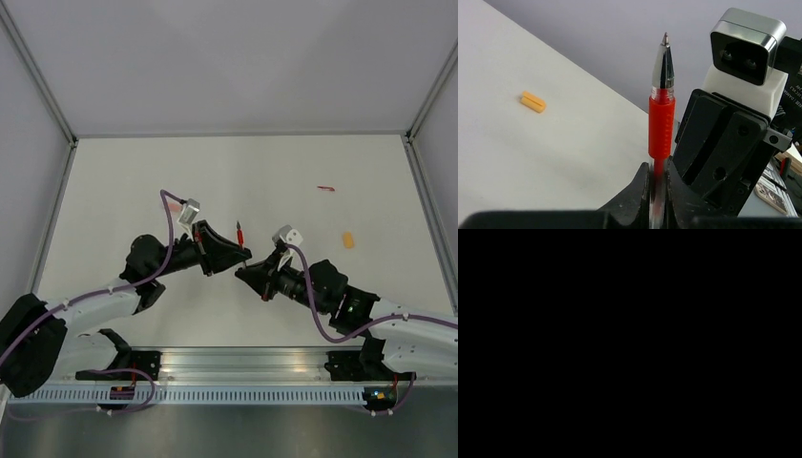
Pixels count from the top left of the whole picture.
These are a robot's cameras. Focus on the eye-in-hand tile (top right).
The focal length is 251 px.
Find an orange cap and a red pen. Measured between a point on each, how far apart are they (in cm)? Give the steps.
Orange cap: at (533, 101), depth ~ 45.3 cm
Red pen: at (661, 126), depth ~ 10.6 cm
Offset across the image ~ 24.0 cm
Depth offset = 45.3 - 10.6 = 34.7 cm
Distance = sqrt(offset across the image**2 + depth offset**2) = sqrt(24.0**2 + 34.7**2) = 42.2 cm
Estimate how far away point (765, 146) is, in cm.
17.9
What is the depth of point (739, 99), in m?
0.18
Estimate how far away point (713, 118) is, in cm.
17.1
